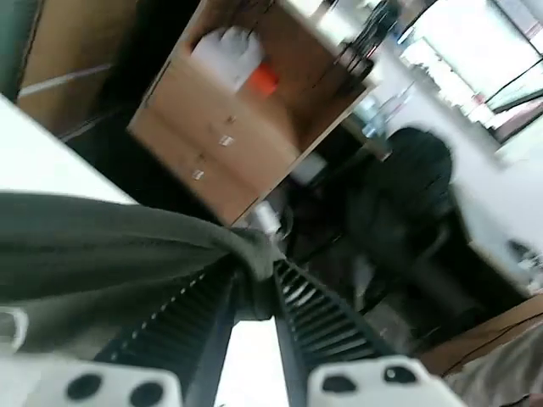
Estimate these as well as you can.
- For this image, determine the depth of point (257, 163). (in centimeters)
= 140.1
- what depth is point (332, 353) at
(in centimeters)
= 8.6
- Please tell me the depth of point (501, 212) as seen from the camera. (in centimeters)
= 242.7
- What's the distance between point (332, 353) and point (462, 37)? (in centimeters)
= 247.7
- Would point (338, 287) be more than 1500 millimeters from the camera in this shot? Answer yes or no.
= yes
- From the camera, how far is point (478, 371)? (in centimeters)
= 130.6
